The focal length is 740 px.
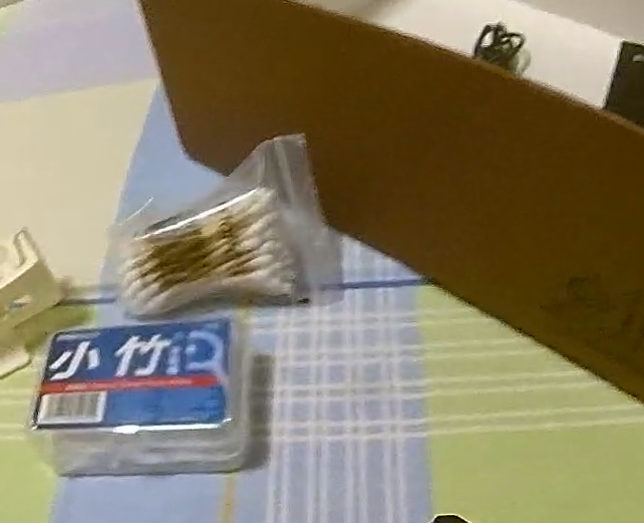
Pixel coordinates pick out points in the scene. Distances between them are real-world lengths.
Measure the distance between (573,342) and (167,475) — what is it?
6.73 inches

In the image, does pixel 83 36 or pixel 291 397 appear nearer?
pixel 291 397

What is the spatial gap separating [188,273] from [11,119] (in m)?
0.21

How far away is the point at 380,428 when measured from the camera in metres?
0.29

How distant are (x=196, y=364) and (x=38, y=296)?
92 millimetres

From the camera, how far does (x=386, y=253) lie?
0.34 meters

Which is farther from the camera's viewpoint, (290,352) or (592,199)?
(290,352)

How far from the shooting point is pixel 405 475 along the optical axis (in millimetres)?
274

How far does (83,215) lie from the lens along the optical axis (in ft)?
1.25

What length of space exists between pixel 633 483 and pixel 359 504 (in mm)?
107

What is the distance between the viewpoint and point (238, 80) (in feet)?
1.06

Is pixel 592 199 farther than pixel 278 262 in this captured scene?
No

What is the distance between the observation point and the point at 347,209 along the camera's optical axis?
337 mm

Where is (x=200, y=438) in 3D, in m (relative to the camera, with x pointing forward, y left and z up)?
(0.264, 0.043, -0.064)

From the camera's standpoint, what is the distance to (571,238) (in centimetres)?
25.8

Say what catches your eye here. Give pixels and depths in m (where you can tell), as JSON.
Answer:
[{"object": "brown open box", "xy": [530, 190], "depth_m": 0.257}, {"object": "small cable", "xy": [502, 44]}]

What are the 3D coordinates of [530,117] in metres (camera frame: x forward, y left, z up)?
(0.235, -0.068, 0.047)

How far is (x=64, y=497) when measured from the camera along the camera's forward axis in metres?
0.28
